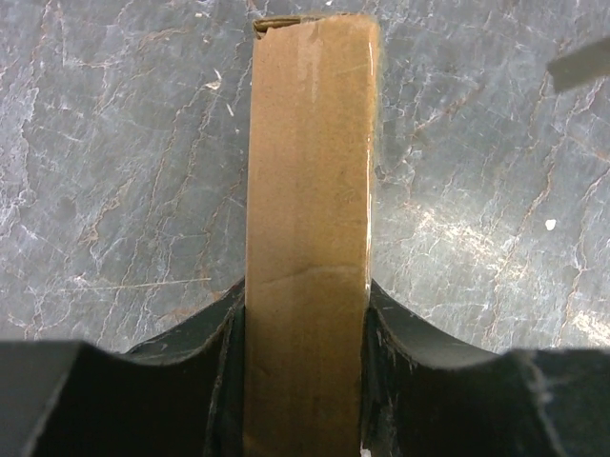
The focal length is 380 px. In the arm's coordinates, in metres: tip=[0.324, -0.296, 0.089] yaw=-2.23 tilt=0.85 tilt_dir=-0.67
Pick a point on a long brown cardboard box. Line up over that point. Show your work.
Long brown cardboard box: pixel (315, 71)
Going straight down, the gripper lands at: (305, 278)
Gap right in the picture ≈ 0.003 m
Gap up in the picture ≈ 0.061 m
Picture right, in the arm's axes = (cos(yaw), sin(yaw)) = (cos(-2.23), sin(-2.23)) = (-0.612, -0.790)
Picture up, in the arm's axes = (-sin(yaw), cos(yaw)) = (0.790, -0.612)
Move = gap right × picture right + gap up × picture up = 0.003 × (-0.612, -0.790) + 0.061 × (0.790, -0.612) = (0.046, -0.040) m
Goal = tip + move = (0.324, -0.296) + (0.046, -0.040) = (0.370, -0.336) m
Length of the move = √(0.046² + (-0.040)²) = 0.061 m
Lined up before the move (within 0.02 m)? 0.061 ≥ 0.02, so no
